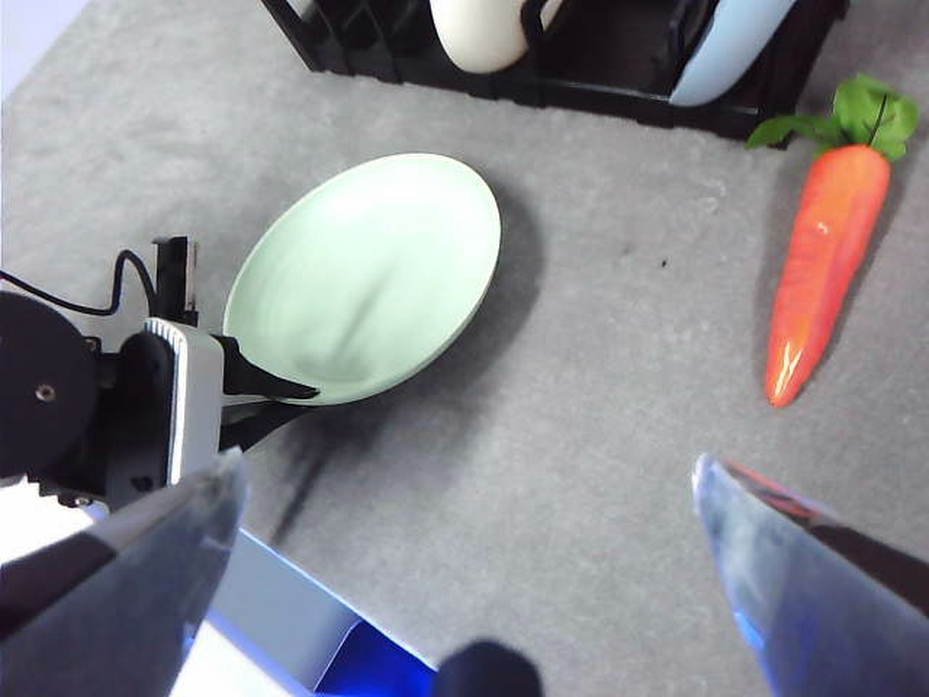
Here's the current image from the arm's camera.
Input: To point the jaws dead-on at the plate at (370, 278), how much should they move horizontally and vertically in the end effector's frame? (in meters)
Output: Move 0.072 m left and 0.046 m down.
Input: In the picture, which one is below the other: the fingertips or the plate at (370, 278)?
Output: In the picture, the fingertips are below the plate at (370, 278).
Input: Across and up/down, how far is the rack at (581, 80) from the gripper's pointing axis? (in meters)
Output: You'd move 0.071 m right and 0.079 m up.
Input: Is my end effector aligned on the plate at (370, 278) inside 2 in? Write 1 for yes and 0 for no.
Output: 0
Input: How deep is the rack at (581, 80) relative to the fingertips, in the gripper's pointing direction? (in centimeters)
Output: The rack at (581, 80): 35.6 cm.
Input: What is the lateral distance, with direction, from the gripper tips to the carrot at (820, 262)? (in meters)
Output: Roughly 0.170 m right.
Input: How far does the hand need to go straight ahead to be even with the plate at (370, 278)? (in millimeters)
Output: That'd be 321 mm.
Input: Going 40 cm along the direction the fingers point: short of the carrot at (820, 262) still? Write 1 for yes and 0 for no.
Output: 0
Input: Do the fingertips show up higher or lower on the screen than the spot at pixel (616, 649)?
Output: The fingertips are higher in the picture.
